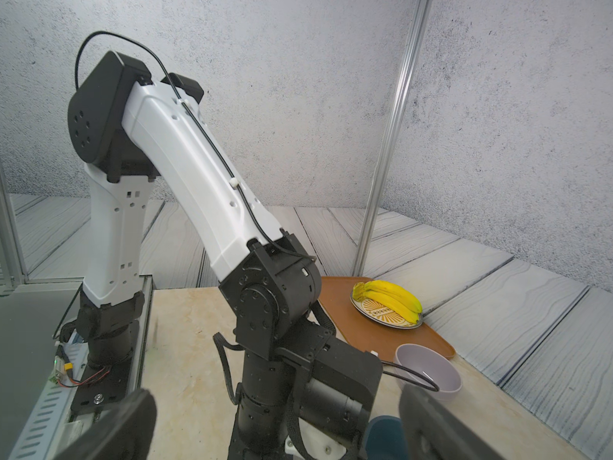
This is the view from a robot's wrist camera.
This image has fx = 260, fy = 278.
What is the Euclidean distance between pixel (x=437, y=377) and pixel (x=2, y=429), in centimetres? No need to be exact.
about 69 centimetres
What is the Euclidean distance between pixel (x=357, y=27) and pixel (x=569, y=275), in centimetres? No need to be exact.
about 71 centimetres
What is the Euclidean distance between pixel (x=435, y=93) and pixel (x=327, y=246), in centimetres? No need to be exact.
about 51 centimetres
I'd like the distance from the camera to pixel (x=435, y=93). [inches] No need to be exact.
about 30 inches
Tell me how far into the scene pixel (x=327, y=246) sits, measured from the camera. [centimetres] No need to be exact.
about 91 centimetres
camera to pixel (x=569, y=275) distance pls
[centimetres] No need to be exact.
about 55 centimetres
